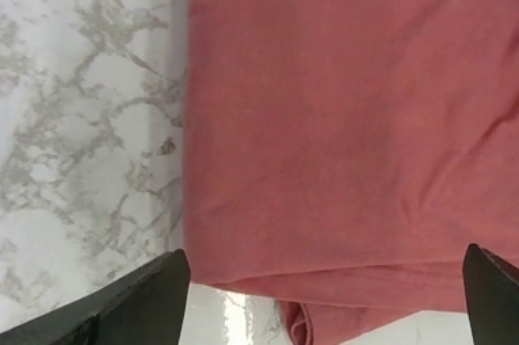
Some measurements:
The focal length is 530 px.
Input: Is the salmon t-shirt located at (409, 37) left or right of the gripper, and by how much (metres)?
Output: 0.04 m right.
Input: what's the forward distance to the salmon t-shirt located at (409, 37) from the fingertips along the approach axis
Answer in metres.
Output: 0.13 m.
